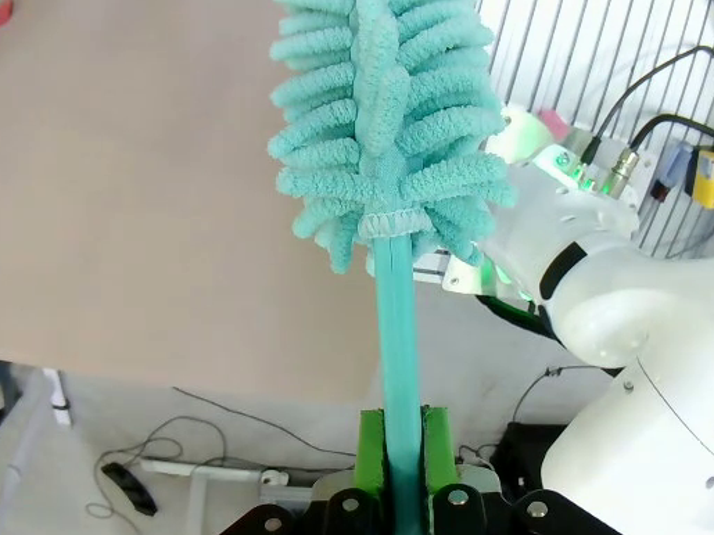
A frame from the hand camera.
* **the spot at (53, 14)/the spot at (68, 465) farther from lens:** spot at (68, 465)
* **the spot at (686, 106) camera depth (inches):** 21
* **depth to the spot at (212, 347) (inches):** 19
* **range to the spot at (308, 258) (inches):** 18
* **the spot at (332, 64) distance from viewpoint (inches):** 5
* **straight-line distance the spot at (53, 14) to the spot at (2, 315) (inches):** 12
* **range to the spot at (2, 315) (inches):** 17
